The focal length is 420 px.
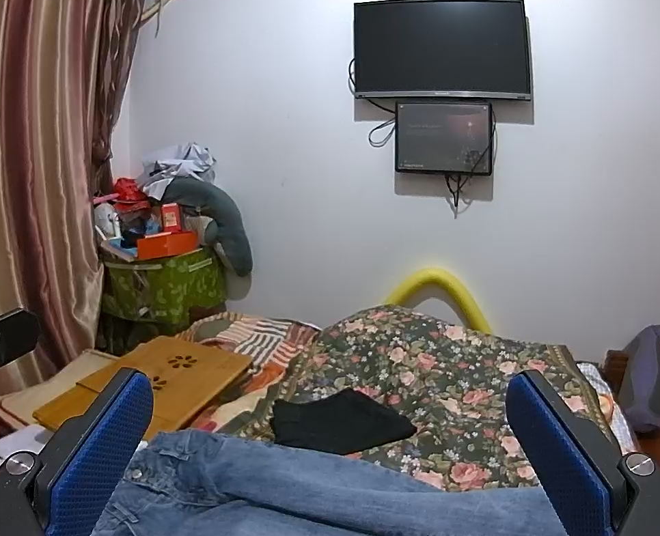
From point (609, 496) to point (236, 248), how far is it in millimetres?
1956

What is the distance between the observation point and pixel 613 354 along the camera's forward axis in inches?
40.61

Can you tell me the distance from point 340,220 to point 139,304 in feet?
3.244

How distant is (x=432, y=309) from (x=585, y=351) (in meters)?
0.754

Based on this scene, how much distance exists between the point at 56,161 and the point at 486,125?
183.8cm

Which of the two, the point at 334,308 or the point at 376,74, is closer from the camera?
the point at 376,74

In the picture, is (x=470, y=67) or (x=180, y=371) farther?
(x=470, y=67)

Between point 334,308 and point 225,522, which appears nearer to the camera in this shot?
point 225,522

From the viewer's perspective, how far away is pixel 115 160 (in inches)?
82.80

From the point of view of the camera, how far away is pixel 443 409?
75.5cm

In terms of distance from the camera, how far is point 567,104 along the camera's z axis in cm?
143.3

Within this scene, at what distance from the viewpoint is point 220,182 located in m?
2.026

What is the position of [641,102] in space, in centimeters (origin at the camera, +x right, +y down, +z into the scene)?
(130.8, -68.4, 131.1)

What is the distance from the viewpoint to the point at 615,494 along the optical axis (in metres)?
0.064

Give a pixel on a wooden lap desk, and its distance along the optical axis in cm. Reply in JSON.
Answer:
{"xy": [186, 383], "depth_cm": 95.6}

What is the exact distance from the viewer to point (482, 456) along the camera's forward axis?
619 mm

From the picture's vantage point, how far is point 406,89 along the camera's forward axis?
1.578 metres

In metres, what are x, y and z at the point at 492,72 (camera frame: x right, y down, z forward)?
(0.645, -0.770, 1.448)
